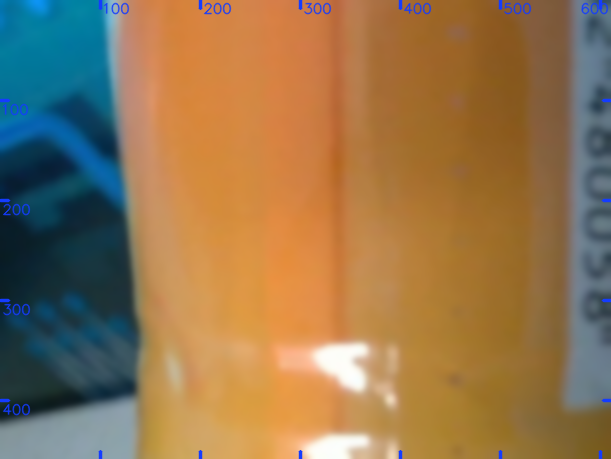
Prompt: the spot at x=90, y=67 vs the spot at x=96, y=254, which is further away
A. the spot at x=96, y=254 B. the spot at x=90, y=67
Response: A

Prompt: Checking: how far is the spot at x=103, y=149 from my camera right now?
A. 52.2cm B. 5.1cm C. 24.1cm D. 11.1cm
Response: A

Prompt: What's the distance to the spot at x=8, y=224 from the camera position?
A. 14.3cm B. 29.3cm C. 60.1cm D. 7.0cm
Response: C

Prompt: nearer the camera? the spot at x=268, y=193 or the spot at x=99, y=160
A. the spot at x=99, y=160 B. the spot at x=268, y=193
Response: B

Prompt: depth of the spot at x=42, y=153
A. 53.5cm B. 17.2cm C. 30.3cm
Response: A

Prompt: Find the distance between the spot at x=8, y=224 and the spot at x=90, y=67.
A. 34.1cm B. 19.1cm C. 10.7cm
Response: B

